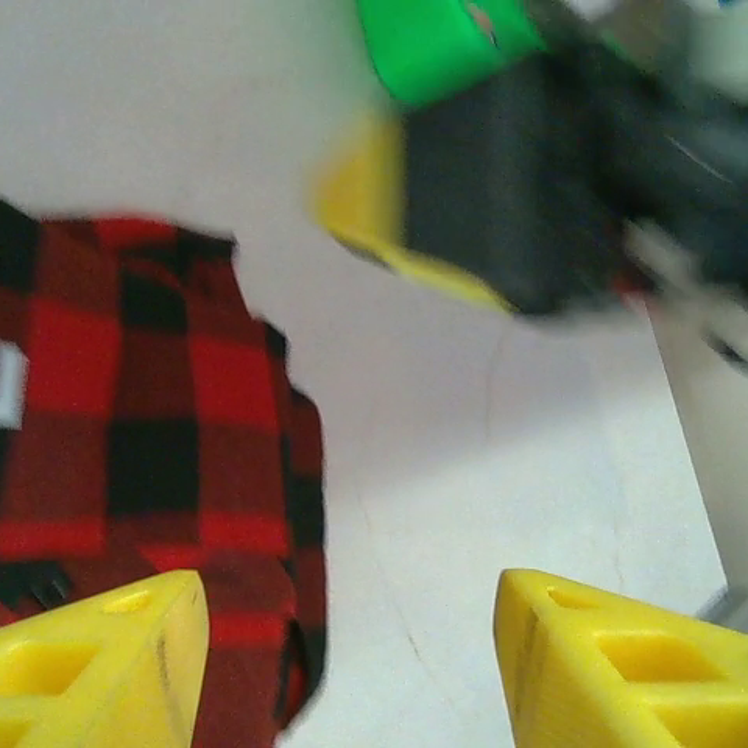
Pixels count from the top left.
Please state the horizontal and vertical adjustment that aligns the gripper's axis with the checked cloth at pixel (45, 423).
10.5 cm to the left, 3.5 cm down

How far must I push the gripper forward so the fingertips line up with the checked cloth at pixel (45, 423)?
11.3 cm

